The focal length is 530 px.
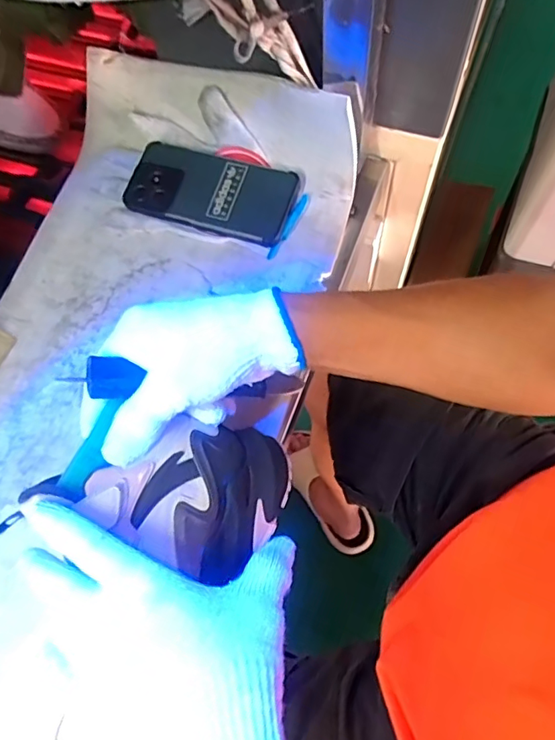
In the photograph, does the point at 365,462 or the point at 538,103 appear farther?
the point at 538,103

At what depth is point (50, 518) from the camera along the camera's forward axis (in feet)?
1.03

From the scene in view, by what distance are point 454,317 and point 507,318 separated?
0.03 metres

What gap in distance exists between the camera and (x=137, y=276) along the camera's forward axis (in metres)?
0.51

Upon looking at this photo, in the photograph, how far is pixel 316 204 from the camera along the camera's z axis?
522 mm

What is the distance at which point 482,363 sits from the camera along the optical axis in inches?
13.81

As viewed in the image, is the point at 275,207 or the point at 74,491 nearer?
the point at 74,491

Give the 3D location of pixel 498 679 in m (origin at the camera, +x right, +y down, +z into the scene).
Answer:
(0.137, 0.191, 0.326)

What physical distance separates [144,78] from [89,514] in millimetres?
450

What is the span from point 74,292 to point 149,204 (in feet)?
0.37

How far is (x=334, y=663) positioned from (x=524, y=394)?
380mm

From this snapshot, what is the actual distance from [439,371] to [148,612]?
0.762ft

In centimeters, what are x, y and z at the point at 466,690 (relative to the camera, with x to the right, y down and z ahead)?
(12.6, 21.5, 35.3)

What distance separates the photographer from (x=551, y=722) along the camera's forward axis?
0.28m

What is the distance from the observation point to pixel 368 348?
0.35m

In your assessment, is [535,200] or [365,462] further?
[535,200]

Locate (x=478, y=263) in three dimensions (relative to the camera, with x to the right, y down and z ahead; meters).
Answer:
(0.490, -0.259, 1.288)

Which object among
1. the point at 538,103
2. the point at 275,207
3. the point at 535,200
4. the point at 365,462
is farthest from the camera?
the point at 538,103

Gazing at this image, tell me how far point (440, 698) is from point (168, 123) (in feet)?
1.86

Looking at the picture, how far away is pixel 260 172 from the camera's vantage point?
51.6 cm

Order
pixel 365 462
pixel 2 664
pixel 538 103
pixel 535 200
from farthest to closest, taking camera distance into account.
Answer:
pixel 538 103
pixel 535 200
pixel 365 462
pixel 2 664

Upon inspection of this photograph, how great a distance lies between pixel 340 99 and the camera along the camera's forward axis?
17.69 inches

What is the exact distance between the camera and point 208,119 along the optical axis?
53.3cm
